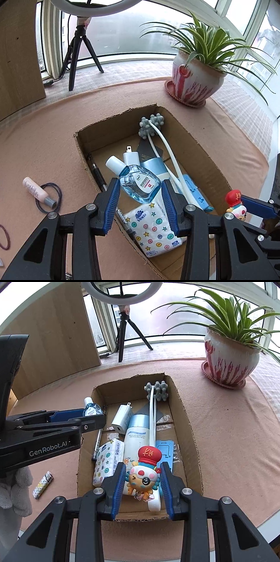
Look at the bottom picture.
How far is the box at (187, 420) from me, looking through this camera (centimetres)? ~19.5 cm
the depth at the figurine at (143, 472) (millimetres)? ~105 mm
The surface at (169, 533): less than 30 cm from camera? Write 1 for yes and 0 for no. 1
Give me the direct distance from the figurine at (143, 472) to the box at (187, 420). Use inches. ~4.8 in
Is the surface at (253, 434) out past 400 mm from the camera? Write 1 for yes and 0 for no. 0
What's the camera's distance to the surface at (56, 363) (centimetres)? ~43.4 cm
